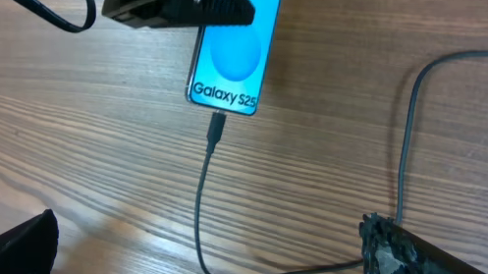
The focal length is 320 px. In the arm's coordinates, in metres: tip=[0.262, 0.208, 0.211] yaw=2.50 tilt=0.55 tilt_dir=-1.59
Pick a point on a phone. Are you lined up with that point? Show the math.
Phone: at (228, 70)
Going straight down, the gripper lands at: (290, 154)
Gap right in the image ≈ -0.038 m
Gap up in the image ≈ 0.070 m
Image right, in the arm's axes = (cos(yaw), sin(yaw)) = (cos(2.50), sin(2.50)) = (-0.801, 0.598)
Image up, in the arm's axes = (-sin(yaw), cos(yaw)) = (-0.598, -0.801)
Move = gap right × image right + gap up × image up = -0.038 × (-0.801, 0.598) + 0.070 × (-0.598, -0.801) = (-0.011, -0.079) m
Target = tip + move = (0.262, 0.208) + (-0.011, -0.079) = (0.251, 0.129) m
Distance to move = √((-0.011)² + (-0.079)²) = 0.080 m
Lined up (within 0.02 m)? 0.080 ≥ 0.02, so no
